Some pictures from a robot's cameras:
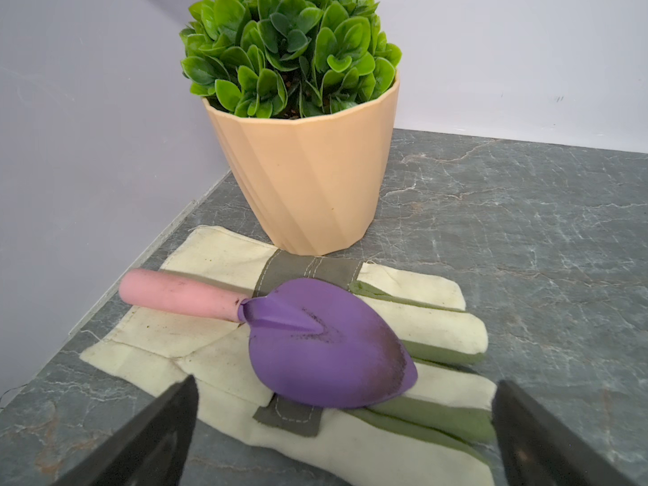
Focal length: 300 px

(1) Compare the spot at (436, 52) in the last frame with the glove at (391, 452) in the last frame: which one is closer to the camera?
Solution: The glove at (391, 452) in the last frame.
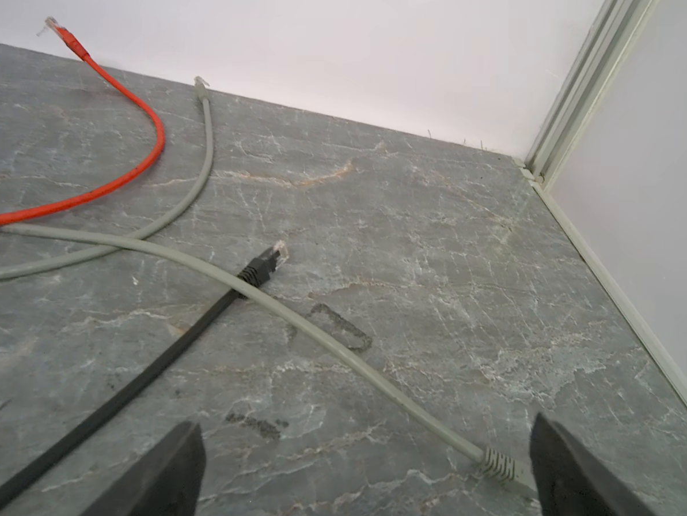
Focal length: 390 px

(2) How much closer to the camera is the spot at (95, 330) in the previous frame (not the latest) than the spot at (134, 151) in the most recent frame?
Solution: 9.0 cm.
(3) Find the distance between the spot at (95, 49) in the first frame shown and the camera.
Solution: 25.8 cm.
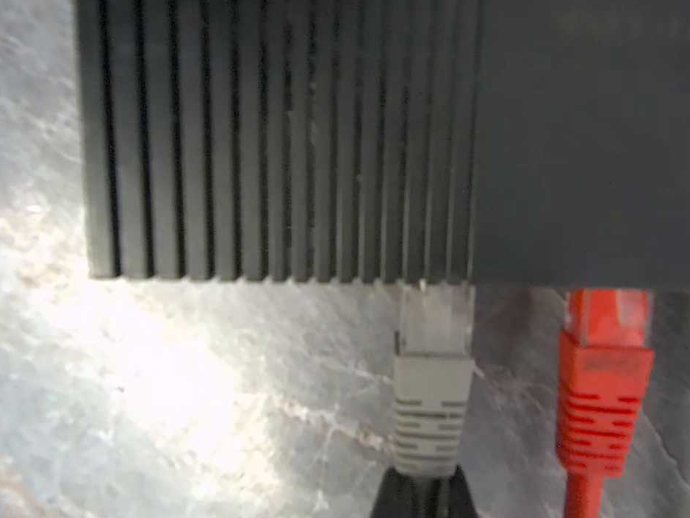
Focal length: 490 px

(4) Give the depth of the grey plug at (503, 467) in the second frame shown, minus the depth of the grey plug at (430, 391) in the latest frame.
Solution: 10.3 cm.
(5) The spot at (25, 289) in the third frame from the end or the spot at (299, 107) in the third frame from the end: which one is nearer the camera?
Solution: The spot at (299, 107) in the third frame from the end.
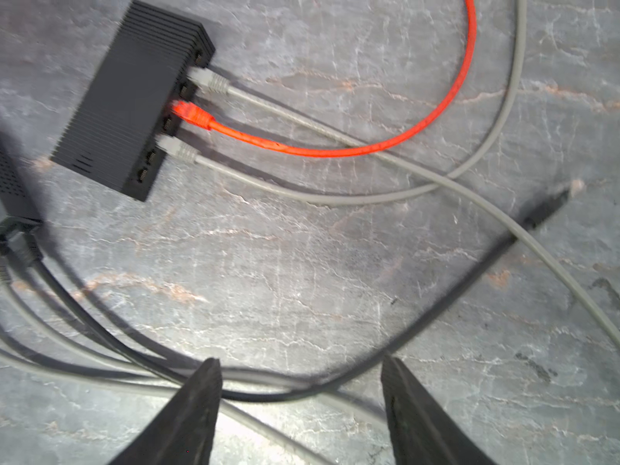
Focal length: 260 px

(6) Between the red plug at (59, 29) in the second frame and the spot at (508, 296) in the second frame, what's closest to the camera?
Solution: The spot at (508, 296) in the second frame.
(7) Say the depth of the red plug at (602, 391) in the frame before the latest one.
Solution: 7.9 cm.
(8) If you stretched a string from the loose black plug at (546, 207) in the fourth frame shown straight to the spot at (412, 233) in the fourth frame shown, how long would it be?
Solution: 10.1 cm.
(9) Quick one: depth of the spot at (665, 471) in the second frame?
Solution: 21.5 cm.
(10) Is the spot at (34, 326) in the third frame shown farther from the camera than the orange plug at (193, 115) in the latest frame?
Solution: No.
